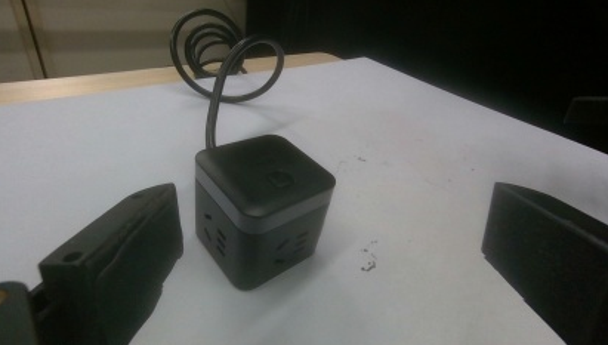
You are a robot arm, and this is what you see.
**Question:** what is distance of the surface at column 151, row 273 to the camera
In metres, please. Leave out the unit.
**Answer:** 0.069

**Question:** How much farther into the scene does the surface at column 147, row 40 lie than the surface at column 369, row 287? In metres, please. Leave out the unit.
**Answer:** 1.193

**Question:** distance the surface at column 147, row 40 and the surface at column 256, row 268
In metres, please. Leave out the unit.
**Answer:** 1.522

**Question:** Camera distance of the surface at column 551, row 261? In metres, please. Leave out the unit.
**Answer:** 0.072

**Question:** I need to know which is nearer the camera, the surface at column 377, row 182 or the surface at column 256, row 268.
**Answer:** surface at column 256, row 268

**Question:** So how far away from us is the surface at column 444, row 210 in this picture? In metres, please. Leave out the unit.
**Answer:** 0.269

